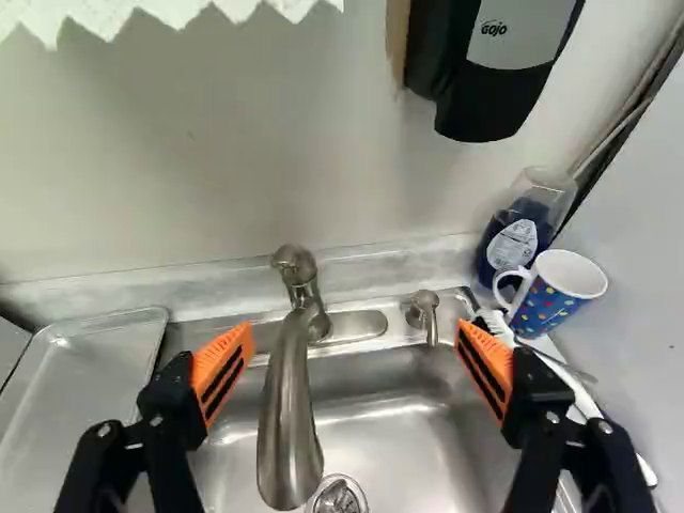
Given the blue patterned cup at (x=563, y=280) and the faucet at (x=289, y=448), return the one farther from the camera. the blue patterned cup
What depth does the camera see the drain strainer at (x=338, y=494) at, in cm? Its depth is about 46.9 centimeters.
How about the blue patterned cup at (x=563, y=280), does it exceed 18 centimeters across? Nope
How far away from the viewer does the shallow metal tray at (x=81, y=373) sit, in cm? About 41.7 centimeters.
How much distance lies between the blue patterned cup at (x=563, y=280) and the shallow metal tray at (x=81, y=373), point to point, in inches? Best guess: 30.3 inches.
